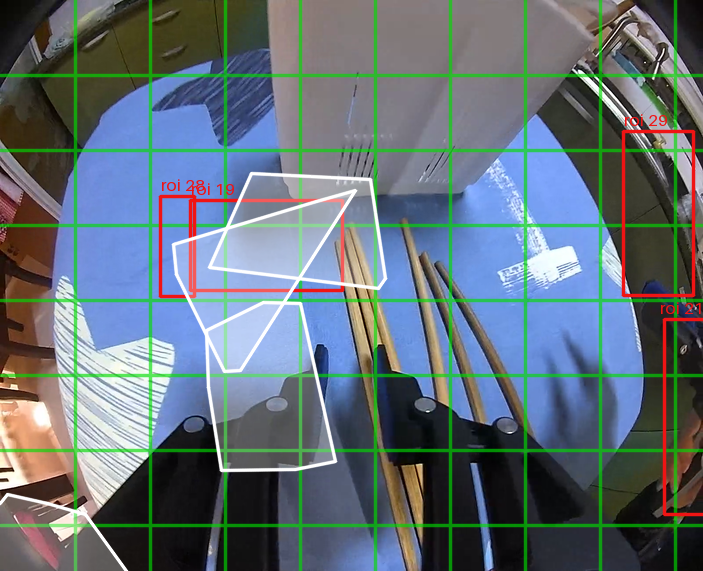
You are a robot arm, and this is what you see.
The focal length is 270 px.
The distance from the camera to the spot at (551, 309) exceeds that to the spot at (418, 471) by five centimetres.
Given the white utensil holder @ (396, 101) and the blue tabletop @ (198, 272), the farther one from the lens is the blue tabletop.
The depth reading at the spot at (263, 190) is sixteen centimetres.
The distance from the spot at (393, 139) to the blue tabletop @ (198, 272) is thirteen centimetres.
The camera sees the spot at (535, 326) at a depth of sixteen centimetres.
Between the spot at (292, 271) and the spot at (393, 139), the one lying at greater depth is the spot at (292, 271).
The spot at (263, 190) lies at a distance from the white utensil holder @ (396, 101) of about ten centimetres.
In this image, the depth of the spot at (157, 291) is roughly fourteen centimetres.
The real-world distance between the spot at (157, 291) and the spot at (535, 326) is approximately twenty-six centimetres.
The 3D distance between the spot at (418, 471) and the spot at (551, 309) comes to sixteen centimetres.
